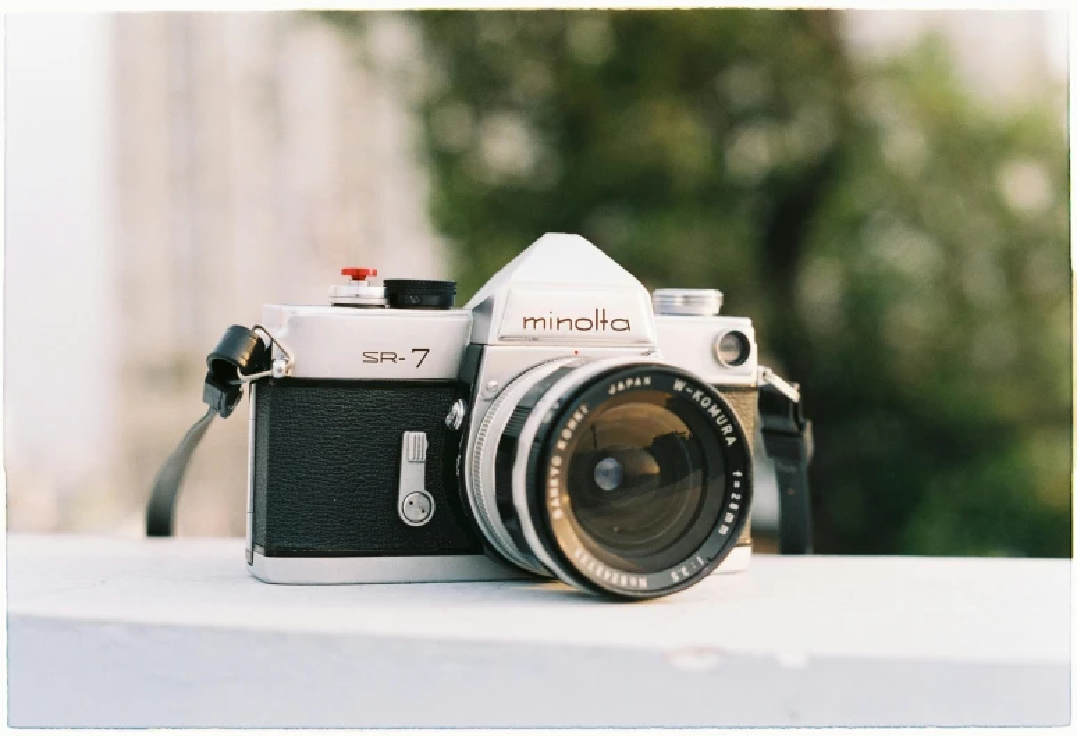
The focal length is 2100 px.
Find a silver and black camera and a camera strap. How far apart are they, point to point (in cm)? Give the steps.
Silver and black camera: at (503, 430), depth ≈ 52.3 cm
Camera strap: at (221, 402), depth ≈ 54.9 cm
Offset across the image ≈ 7.4 cm
Depth offset = 54.9 - 52.3 = 2.6 cm
Total distance = sqrt(offset across the image^2 + depth offset^2) = sqrt(7.4^2 + 2.6^2) = 7.8 cm
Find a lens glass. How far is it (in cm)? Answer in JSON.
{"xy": [643, 480], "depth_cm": 52.2}
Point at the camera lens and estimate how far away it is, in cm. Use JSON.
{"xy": [611, 475], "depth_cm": 51.8}
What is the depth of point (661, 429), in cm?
52.1
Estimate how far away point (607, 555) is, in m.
0.515
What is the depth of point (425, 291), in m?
0.563
